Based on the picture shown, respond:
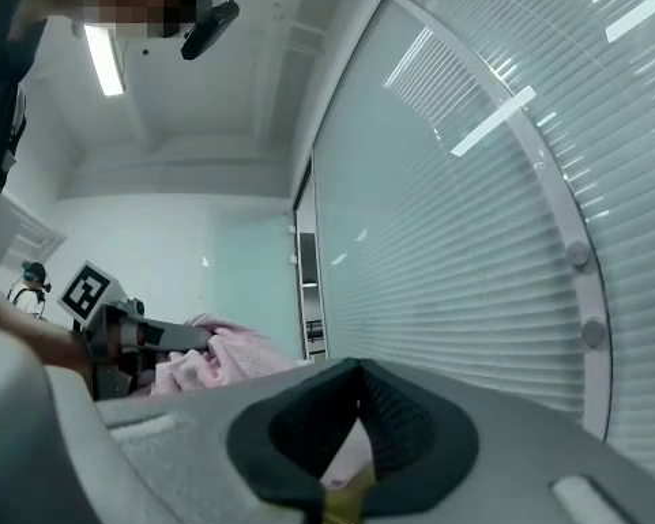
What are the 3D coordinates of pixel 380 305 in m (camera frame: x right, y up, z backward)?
(0.175, -0.148, -0.663)

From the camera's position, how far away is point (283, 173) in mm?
2673

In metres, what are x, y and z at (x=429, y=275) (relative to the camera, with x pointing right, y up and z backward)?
(0.245, -0.034, -0.455)

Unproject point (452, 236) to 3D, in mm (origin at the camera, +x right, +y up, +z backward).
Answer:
(268, 56, -388)

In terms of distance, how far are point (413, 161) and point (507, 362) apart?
0.528 m

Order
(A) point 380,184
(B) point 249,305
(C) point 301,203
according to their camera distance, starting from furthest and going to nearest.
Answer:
(C) point 301,203, (B) point 249,305, (A) point 380,184

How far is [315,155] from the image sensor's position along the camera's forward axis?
1.466 m

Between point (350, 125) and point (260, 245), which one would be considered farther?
point (260, 245)

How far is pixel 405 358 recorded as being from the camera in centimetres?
53.9

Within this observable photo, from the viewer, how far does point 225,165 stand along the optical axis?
96.66 inches

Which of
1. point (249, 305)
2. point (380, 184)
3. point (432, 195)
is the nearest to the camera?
point (432, 195)

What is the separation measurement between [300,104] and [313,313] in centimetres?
263.0

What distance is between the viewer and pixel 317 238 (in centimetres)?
131.9

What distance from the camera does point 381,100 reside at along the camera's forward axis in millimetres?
624

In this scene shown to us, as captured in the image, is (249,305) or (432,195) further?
(249,305)

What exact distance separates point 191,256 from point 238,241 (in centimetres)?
52.6

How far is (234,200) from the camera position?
2.312 m

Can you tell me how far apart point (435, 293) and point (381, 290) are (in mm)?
232

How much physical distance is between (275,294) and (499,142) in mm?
2144

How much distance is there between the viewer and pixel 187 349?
192mm

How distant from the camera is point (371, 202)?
716 mm

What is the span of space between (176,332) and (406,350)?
0.545 metres

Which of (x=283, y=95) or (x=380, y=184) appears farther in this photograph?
(x=283, y=95)
